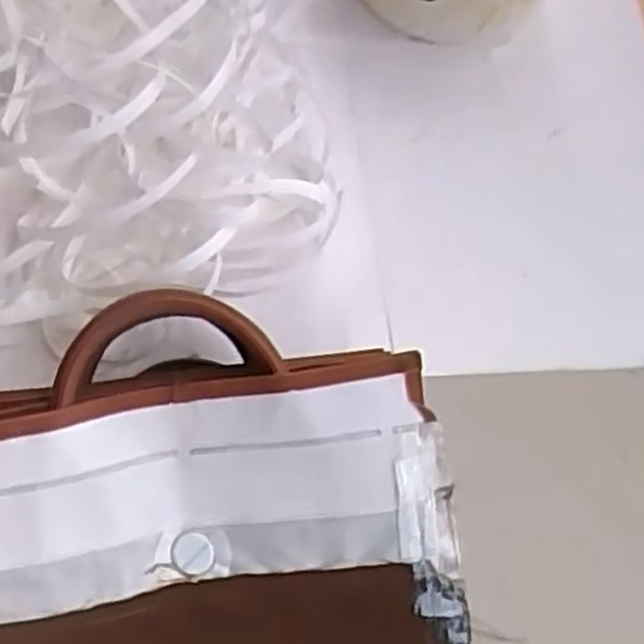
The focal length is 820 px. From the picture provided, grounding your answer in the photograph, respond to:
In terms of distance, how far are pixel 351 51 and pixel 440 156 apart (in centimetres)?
8.9

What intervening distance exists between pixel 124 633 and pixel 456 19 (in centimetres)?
40.8

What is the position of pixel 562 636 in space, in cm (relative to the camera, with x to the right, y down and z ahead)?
(12.4, 16.4, 44.7)

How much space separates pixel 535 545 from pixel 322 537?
142 millimetres

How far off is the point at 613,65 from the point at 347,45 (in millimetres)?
163

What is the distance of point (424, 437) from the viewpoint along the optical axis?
0.380 metres

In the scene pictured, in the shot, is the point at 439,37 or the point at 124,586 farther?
the point at 439,37

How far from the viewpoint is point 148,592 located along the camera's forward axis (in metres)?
0.381

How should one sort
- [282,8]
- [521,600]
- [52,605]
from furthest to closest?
[282,8], [521,600], [52,605]

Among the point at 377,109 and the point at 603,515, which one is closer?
the point at 603,515

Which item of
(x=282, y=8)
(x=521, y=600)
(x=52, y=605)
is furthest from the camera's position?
(x=282, y=8)

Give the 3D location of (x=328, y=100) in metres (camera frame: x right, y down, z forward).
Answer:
(0.003, -0.138, 0.515)

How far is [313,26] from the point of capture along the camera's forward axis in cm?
52.9

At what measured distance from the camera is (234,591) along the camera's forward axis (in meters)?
0.388

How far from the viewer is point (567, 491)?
479mm

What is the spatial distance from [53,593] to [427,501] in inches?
6.97

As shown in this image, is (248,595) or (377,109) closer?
(248,595)

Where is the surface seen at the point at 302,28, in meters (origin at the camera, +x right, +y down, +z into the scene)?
(-0.014, -0.189, 0.527)

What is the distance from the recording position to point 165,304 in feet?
1.197

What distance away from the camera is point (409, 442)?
0.378 metres

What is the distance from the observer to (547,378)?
19.45 inches

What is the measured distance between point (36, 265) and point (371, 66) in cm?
25.3

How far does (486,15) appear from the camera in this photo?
20.78 inches
